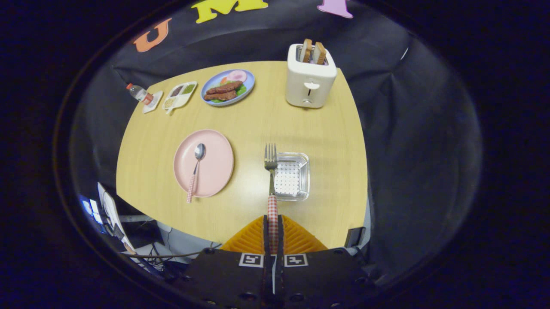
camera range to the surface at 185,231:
30 cm.
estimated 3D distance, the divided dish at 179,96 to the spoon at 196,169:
38 cm.
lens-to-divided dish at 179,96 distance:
40 cm.
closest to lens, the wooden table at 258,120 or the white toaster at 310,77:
The white toaster.
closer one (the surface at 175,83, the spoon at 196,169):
The spoon at 196,169.
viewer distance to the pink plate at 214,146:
37 cm.
